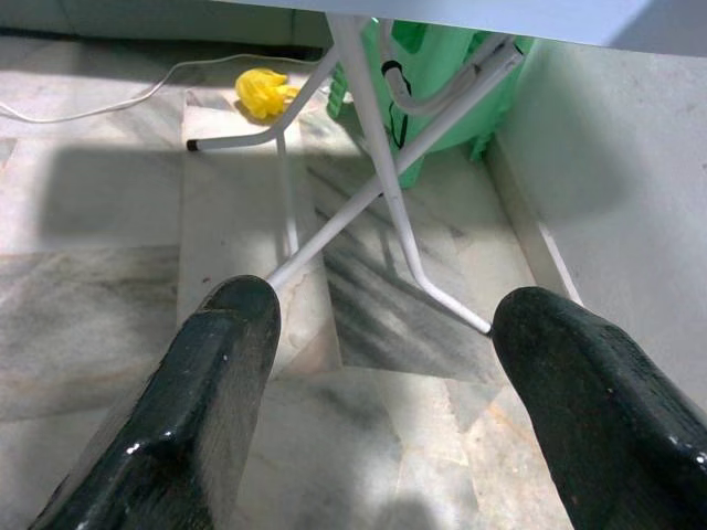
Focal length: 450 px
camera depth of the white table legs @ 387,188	60.8 centimeters
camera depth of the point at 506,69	50.8 centimeters
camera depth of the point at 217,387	6.2 centimeters
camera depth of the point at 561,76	95.7 centimeters
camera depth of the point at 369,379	84.7 centimeters
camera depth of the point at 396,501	74.2 centimeters
